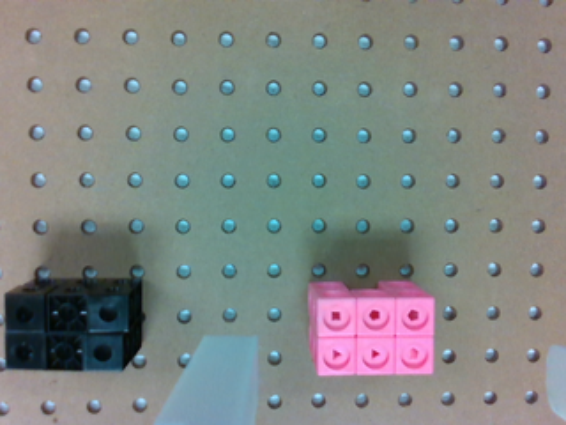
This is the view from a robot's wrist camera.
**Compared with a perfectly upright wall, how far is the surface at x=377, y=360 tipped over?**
89 degrees

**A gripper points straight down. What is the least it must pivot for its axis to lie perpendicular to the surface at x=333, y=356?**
3 degrees

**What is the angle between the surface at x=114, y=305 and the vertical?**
85 degrees

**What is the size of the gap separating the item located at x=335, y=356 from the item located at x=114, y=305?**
90 millimetres

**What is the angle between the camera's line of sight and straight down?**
6 degrees

